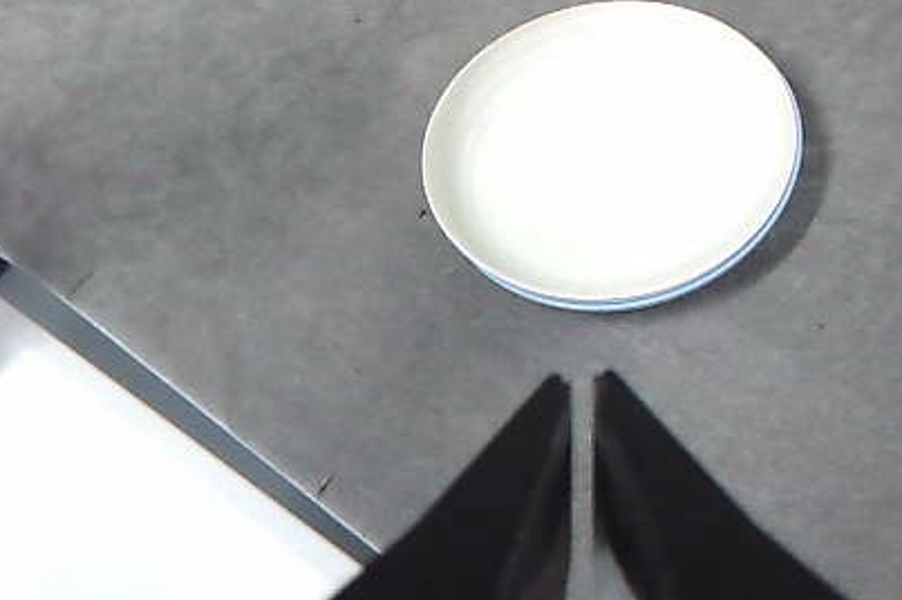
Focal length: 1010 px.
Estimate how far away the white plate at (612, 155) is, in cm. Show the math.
True span ~ 20.4 cm
Opposite edges: (424, 155), (800, 155)
Apparent span = 800 - 424 = 376 px
Depth = focal length * true span / apparent span = 1010 * 20.4 / 376 = 54.8 cm
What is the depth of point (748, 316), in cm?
48.9
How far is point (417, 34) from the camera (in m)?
0.66
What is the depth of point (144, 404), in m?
0.54
